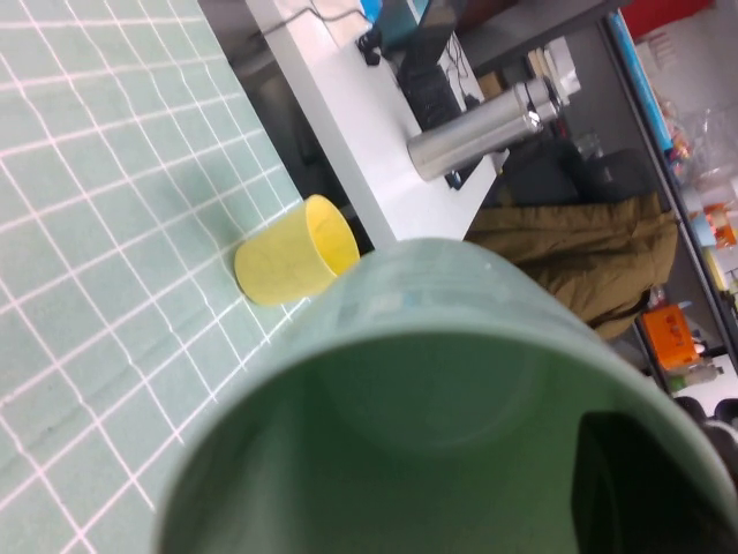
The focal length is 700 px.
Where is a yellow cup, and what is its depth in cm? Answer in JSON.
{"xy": [295, 251], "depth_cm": 52.7}
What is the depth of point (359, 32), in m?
1.027
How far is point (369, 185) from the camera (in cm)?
90.3
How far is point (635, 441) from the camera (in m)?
0.100
